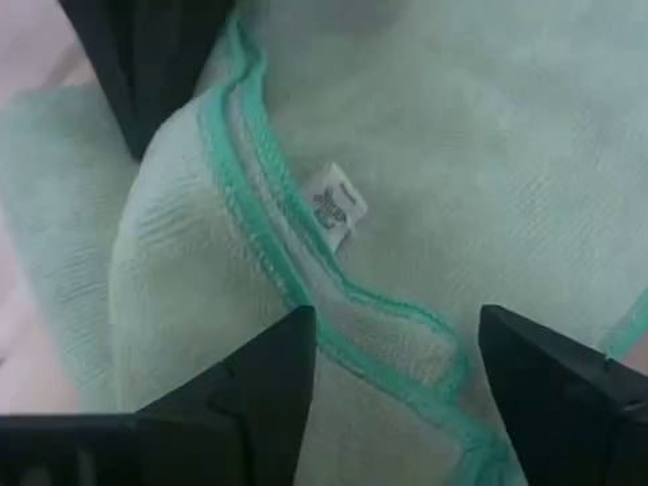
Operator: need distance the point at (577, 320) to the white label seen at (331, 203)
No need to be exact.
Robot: 8 cm
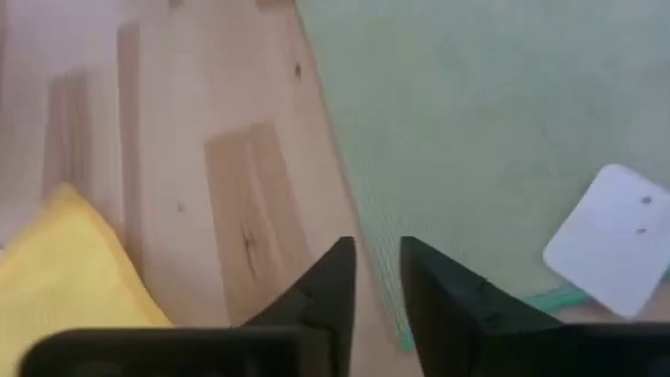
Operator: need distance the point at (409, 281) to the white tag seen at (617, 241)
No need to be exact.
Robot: 11 cm
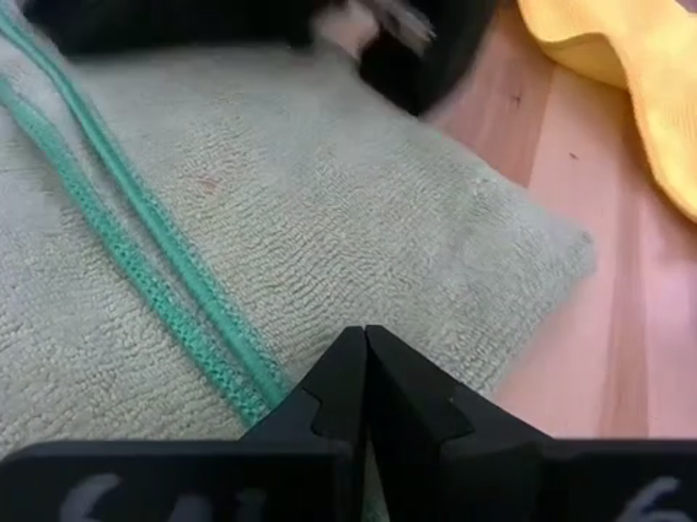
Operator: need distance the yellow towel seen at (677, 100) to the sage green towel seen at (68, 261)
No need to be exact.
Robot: 24 cm
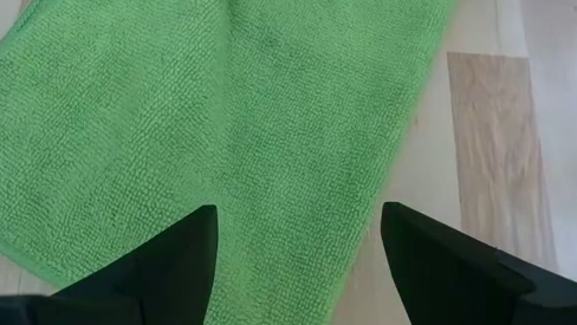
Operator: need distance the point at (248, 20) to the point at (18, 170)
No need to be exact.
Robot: 13 cm
